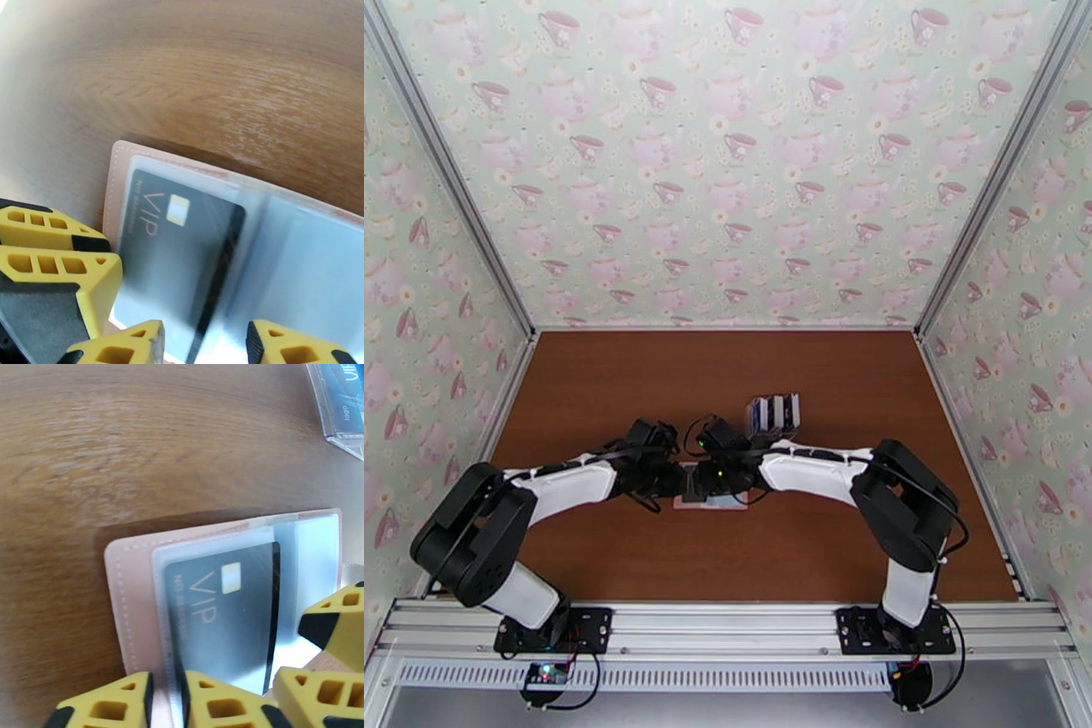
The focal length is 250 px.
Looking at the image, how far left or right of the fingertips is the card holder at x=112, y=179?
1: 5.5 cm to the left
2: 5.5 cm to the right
1
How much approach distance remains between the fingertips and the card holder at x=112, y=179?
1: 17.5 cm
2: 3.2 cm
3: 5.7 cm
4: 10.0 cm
3
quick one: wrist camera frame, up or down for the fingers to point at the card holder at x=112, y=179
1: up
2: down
1
